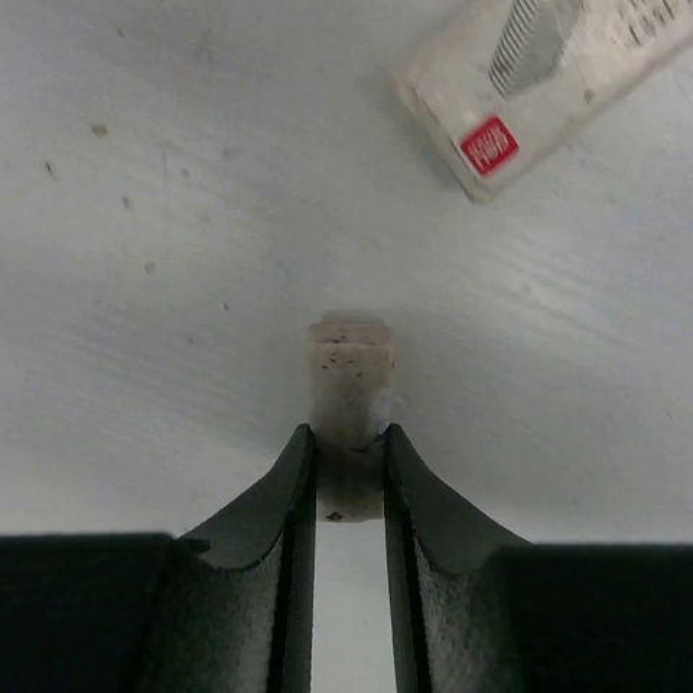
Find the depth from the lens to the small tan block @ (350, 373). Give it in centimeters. Roughly 13 centimeters
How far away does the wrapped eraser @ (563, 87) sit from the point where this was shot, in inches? Roughly 4 inches
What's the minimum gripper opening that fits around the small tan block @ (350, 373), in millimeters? Roughly 19 millimeters
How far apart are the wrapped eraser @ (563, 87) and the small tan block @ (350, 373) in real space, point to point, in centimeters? Roughly 7 centimeters
